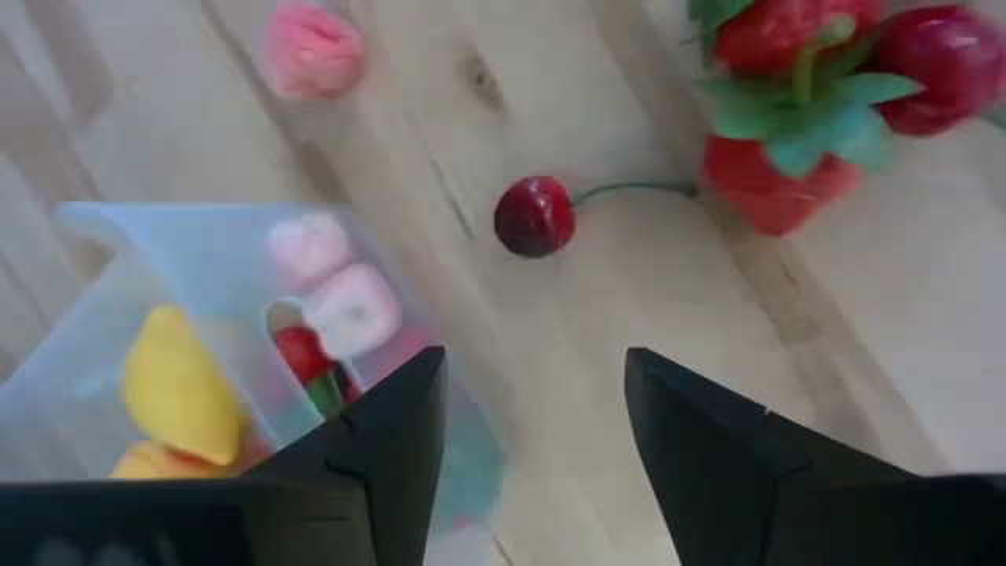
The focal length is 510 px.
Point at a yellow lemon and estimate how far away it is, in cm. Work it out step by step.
Location: (179, 398)
Endpoints: (140, 330), (217, 464)
Size in the image = √((217 − 140)² + (464 − 330)²) = 155 px
Actual size ≈ 5.4 cm
Distance = focal length × actual size / size in the image = 510 × 5.4 / 155 = 17.8 cm
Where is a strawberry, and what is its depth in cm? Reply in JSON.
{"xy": [763, 36], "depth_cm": 10.2}
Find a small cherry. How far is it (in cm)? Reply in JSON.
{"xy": [536, 217], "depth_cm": 13.2}
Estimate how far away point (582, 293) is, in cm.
15.7
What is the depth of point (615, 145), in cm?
14.2
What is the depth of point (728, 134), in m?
0.105
